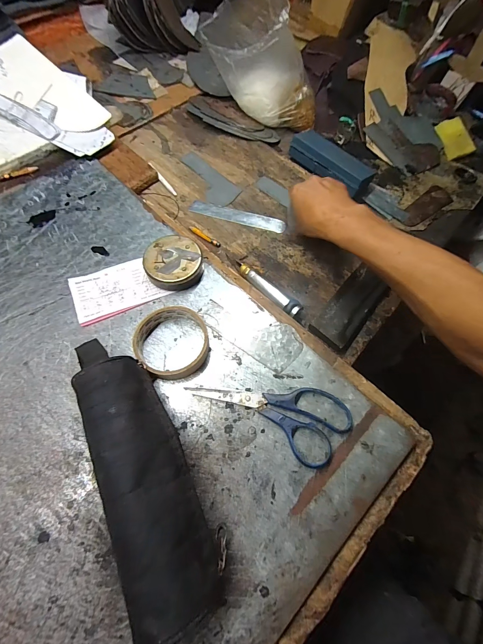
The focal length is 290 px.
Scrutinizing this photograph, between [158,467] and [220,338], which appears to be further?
[220,338]

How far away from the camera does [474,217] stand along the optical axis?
2.220 feet

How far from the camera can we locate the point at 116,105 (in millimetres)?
557

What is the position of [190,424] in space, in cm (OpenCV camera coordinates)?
(-5.5, 11.0, 31.2)

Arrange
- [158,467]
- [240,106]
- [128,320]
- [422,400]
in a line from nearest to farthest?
1. [158,467]
2. [128,320]
3. [240,106]
4. [422,400]

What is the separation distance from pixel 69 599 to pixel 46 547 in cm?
4.7

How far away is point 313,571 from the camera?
0.26m

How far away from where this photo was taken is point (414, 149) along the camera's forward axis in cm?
58.5

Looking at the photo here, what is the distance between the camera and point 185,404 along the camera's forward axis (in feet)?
1.05

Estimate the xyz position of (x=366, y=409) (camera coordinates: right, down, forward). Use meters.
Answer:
(0.136, 0.095, 0.314)

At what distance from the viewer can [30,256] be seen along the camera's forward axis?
1.295 feet

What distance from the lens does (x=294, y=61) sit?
1.628ft

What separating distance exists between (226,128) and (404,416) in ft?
1.89

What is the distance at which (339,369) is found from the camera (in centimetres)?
33.9

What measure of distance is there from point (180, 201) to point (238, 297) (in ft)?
0.73

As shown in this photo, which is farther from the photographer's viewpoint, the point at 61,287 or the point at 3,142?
the point at 3,142

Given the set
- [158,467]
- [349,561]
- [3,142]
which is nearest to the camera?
[158,467]

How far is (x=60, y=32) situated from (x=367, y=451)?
0.98 meters

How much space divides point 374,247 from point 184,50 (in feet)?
2.11

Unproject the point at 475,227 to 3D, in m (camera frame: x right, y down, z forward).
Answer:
(0.560, -0.227, 0.692)

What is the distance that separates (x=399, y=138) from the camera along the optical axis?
58.4cm

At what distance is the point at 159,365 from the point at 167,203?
289 millimetres

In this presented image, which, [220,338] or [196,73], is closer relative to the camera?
[220,338]
